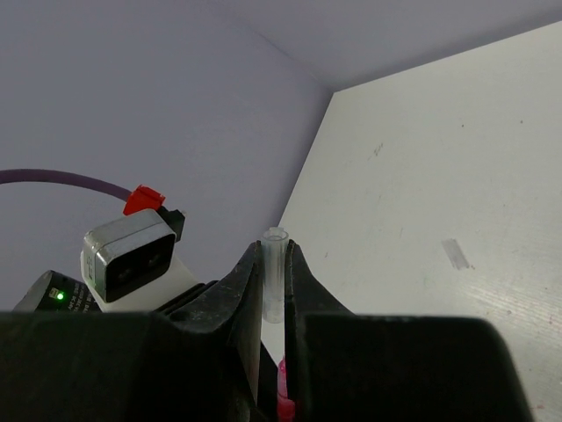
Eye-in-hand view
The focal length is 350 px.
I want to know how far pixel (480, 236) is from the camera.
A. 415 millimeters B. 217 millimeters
A.
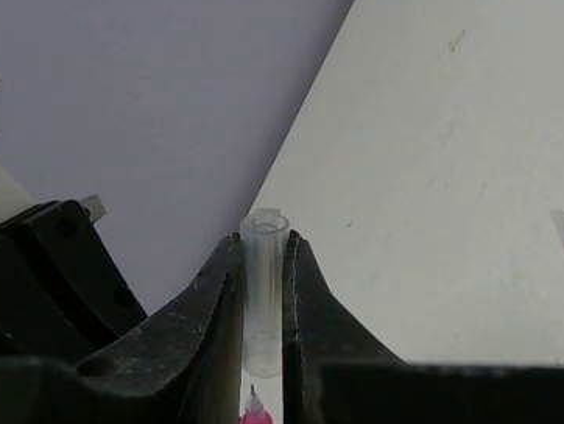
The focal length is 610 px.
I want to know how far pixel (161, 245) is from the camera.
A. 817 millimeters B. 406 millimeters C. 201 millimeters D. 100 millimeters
A.
